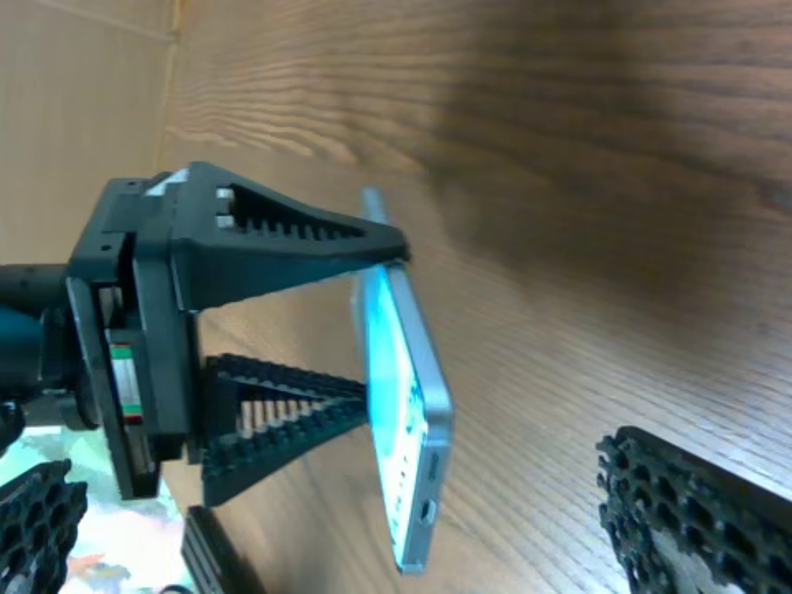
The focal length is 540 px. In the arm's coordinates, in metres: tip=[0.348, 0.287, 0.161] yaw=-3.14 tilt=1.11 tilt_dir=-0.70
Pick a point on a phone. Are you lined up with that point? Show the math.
Phone: at (410, 401)
Where the gripper would land if lowered vertically: (727, 448)
Gap right in the picture ≈ -0.020 m
Gap up in the picture ≈ 0.016 m
Picture right, in the arm's axes = (cos(yaw), sin(yaw)) = (cos(-3.14), sin(-3.14)) = (-1.000, -0.002)
Picture up, in the arm's axes = (-sin(yaw), cos(yaw)) = (0.002, -1.000)
Move = gap right * picture right + gap up * picture up = -0.020 * (-1.000, -0.002) + 0.016 * (0.002, -1.000) = (0.020, -0.016) m
Target = tip + move = (0.348, 0.287) + (0.020, -0.016) = (0.368, 0.271) m
Distance to move = sqrt(0.020^2 + (-0.016)^2) = 0.026 m
Lined up (within 0.02 m)? 0.026 >= 0.02, so no
